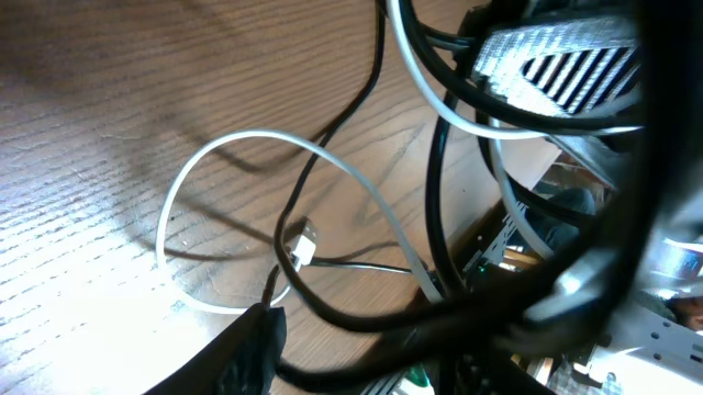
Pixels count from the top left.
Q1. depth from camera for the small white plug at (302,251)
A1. about 23.7cm

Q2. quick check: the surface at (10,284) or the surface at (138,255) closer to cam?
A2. the surface at (10,284)

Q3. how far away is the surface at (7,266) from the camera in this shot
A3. about 12.7cm

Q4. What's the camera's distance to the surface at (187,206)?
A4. about 17.2cm

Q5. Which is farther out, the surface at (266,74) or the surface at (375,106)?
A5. the surface at (375,106)

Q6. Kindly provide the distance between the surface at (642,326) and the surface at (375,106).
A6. about 32.3cm

